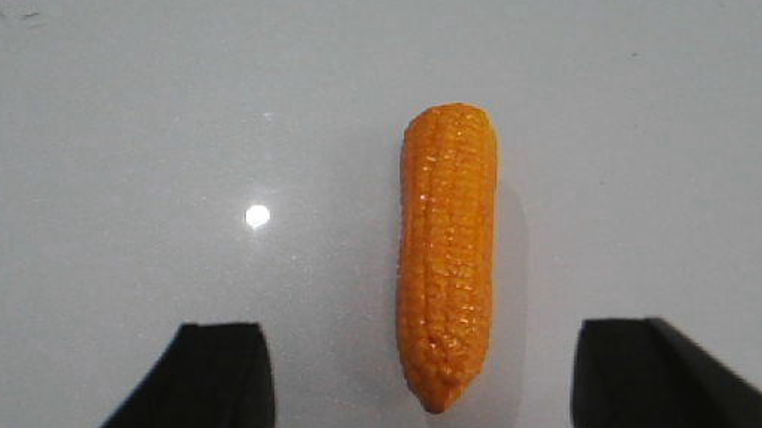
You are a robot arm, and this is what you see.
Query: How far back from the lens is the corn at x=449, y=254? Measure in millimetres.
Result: 293 millimetres.
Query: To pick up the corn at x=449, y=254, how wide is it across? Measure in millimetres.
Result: 38 millimetres.
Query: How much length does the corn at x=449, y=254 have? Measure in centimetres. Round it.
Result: 13 centimetres.
